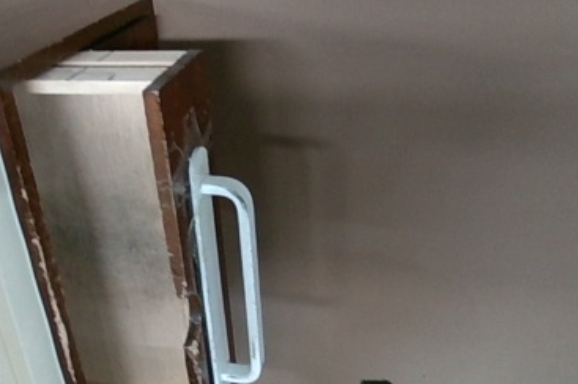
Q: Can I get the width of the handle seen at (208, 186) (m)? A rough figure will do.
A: 0.04 metres
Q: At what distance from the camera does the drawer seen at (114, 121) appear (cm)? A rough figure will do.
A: 36 centimetres
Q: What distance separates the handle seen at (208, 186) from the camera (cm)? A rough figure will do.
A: 39 centimetres
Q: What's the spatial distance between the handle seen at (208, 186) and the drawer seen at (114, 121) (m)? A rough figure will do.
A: 0.07 metres
